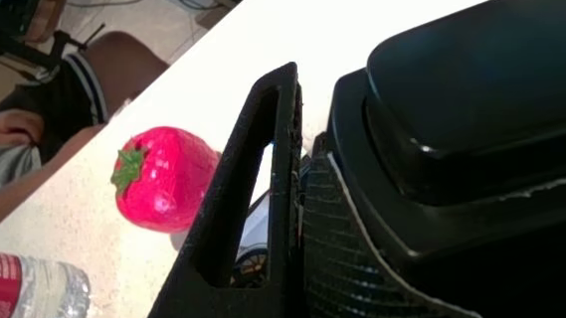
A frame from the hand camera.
1. Depth estimate for the spot at pixel (54,211), please. (Unit: m) No need to be exact. Digits only.
0.66
2. Which object, the spot at pixel (248,41) or the spot at pixel (74,191), has more distance to the camera?
spot at pixel (74,191)
3. Find the distance between the spot at pixel (119,94) and the camera. (Unit: m) No need to be exact. Digits only.
1.36
4. I'd like the distance from the camera to the spot at pixel (123,151). (Unit: m) No need to be exact. Digits only.
0.48
5. Could you check which is nearer to the camera, the spot at pixel (420,165) or the spot at pixel (103,117)?
spot at pixel (420,165)
6. How far are the spot at pixel (248,41) and the spot at pixel (74,191) from each other in m? No need to be exact. Digits only.
0.25
